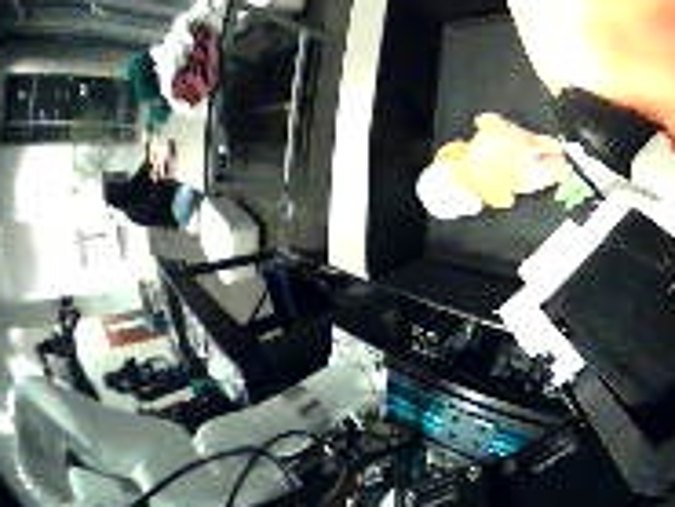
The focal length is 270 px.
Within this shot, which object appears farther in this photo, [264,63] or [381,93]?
[264,63]

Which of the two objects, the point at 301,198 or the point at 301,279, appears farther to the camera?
the point at 301,198

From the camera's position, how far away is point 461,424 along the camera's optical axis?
40.3 centimetres

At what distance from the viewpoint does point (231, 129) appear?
2.427 metres

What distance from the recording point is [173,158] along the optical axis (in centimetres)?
172.2

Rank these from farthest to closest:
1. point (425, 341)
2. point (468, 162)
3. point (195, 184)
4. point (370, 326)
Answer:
point (195, 184) > point (370, 326) > point (425, 341) > point (468, 162)

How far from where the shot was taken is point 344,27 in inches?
49.94

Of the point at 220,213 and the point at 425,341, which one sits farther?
the point at 220,213

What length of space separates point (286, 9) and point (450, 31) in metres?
1.727

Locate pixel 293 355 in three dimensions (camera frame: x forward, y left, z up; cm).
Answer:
(71.0, 11.7, -25.8)

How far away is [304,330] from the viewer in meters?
0.756

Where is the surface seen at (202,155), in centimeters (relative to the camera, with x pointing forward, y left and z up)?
(122.0, 65.5, 42.2)

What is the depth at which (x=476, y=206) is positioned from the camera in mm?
292

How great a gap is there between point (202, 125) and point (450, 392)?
1.406 meters

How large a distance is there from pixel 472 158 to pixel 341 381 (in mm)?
443

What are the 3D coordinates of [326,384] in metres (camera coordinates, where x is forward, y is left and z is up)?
(0.498, 0.029, -0.238)

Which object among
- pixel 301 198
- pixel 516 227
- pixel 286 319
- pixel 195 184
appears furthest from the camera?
pixel 301 198

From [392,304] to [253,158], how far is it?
1781 mm

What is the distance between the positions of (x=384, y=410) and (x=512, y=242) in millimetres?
417

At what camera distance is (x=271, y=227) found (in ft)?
7.053

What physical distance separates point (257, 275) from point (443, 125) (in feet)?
7.416

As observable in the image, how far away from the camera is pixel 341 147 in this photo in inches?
21.09

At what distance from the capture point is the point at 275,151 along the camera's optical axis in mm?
1907
